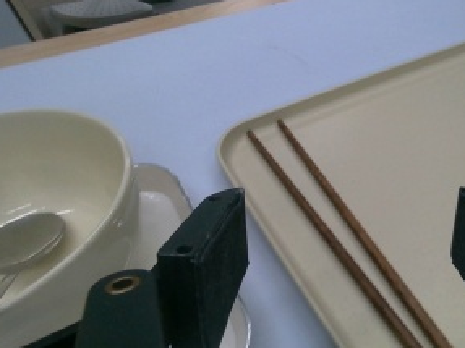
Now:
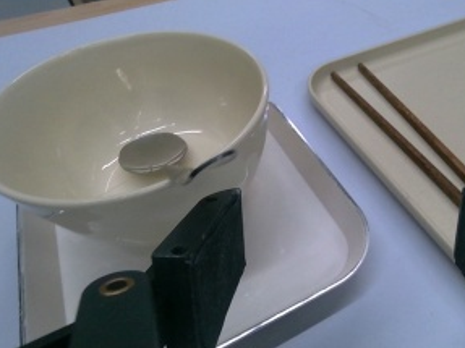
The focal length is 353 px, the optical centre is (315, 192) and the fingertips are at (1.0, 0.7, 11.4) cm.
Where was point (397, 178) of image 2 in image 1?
[301, 257]
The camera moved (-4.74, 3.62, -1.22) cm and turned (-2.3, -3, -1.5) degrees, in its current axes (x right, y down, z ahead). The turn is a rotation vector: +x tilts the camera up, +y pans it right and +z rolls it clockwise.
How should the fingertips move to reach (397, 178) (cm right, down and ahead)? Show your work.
Match in image 1: (301, 257)
Lens distortion: small
Without the rotation = (301, 257) rotated by (2.3, 3, 1.5) degrees = (318, 242)
Parallax in x = 318 - 397 = -79 px
Pixels from centre = 318 - 315 = 3 px
Depth = (focal length * move right - pixels from centre * move ahead) / parallax = (353 * (-4.74) - 3 * (-1.22)) / (-79) = (-1673.22 - (-3.66)) / (-79) = -1669.56 / (-79) = 21.1 cm
Right of the camera = (x - centre x) * depth / focal length = (397 - 315) * 21.1 / 353 = 4.9 cm
Down from the camera = (y - centre y) * depth / focal length = (178 - 192) * 21.1 / 353 = -0.8 cm
Offset = (right, down, depth) - fingertips = (4.9, -0.8, 21.1) - (1.0, 0.7, 11.4) = (3.9, -1.5, 9.7) cm
Is that point where the fingertips would close? no
